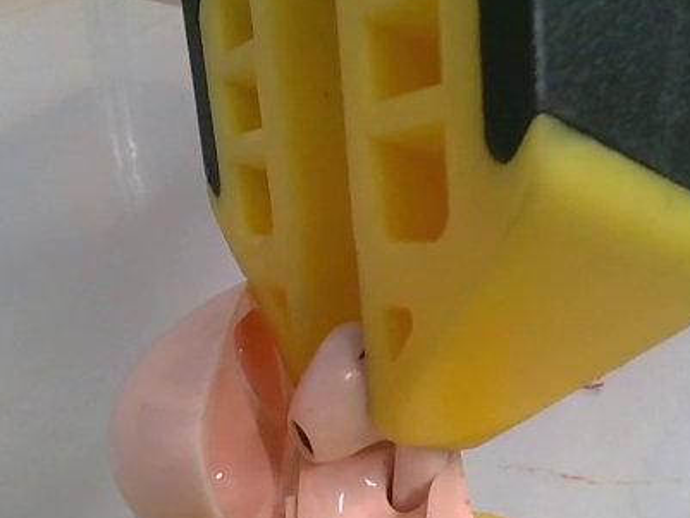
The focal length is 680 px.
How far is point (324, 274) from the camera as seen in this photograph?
0.082 m

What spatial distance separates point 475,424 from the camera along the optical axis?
0.070m

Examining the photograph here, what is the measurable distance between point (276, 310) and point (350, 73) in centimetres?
3.2

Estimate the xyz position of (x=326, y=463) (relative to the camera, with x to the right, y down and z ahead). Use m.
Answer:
(-0.002, 0.023, 0.076)

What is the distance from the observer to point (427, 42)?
0.208 feet

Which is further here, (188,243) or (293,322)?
(188,243)

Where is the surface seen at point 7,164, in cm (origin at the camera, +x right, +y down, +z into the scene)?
(-21.6, -6.0, 44.7)

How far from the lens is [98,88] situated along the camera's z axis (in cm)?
55.3

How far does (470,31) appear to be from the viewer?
51 mm

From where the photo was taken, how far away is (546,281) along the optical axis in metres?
0.054

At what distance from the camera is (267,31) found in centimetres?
7.9

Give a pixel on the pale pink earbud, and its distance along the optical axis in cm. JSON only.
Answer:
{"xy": [320, 407], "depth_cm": 7.1}

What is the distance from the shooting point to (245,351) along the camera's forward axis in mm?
82

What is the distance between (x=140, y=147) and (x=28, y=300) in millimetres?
169

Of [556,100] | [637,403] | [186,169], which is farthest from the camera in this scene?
[186,169]

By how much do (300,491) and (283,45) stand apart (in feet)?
0.166

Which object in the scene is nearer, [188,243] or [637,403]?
[637,403]

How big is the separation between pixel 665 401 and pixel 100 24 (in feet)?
1.977
